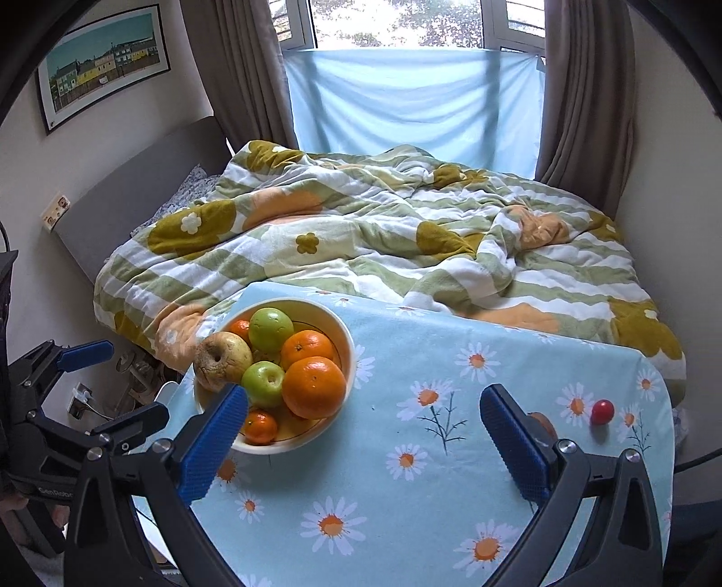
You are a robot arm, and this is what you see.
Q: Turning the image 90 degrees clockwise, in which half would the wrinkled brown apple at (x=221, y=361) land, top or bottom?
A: top
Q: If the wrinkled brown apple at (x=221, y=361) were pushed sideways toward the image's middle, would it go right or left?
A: right
